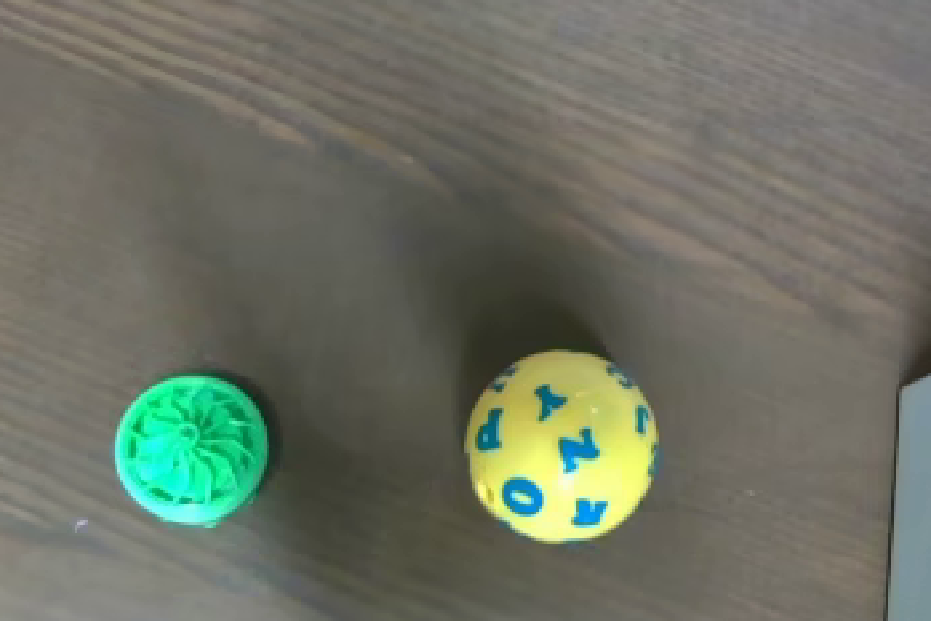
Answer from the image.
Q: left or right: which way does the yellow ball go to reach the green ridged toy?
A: left
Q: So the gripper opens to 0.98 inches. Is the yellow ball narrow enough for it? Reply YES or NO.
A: NO
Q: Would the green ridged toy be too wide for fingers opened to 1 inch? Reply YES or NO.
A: YES
